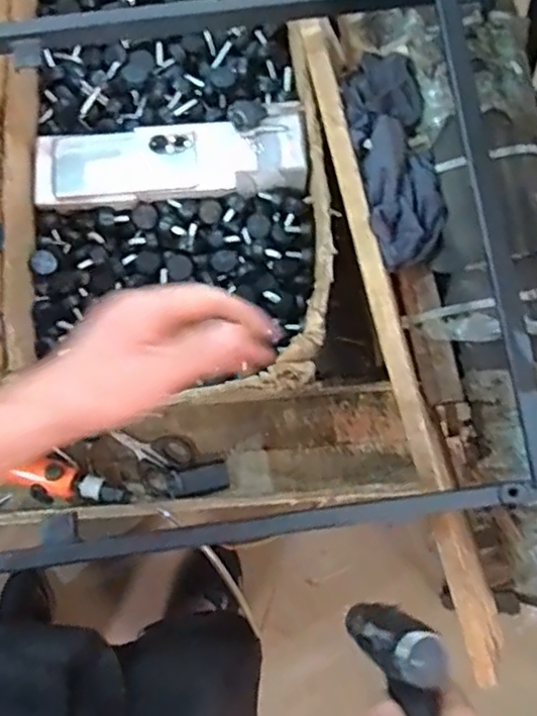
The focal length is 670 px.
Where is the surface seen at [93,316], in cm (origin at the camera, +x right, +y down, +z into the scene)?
(-11.2, -2.8, 43.1)

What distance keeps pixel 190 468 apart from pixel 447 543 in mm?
326

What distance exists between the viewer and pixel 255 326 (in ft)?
1.520

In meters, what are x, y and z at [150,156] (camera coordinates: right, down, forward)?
(-0.134, -0.233, 0.757)

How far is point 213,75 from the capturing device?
790 millimetres

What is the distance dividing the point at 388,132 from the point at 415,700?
490 millimetres

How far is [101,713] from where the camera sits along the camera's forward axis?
546 mm

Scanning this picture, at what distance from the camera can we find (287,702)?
1389 mm

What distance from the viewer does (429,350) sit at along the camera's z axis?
0.647m

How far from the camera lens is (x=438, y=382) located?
647 millimetres

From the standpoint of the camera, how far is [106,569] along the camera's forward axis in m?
1.397

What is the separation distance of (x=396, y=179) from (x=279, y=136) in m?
0.155

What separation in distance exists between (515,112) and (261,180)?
269 millimetres

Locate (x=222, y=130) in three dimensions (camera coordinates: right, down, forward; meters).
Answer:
(-0.052, -0.260, 0.751)

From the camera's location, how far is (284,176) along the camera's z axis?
0.743 meters

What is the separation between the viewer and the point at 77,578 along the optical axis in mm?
1405

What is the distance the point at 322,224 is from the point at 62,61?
0.385 meters

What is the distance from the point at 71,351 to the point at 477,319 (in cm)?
37.6
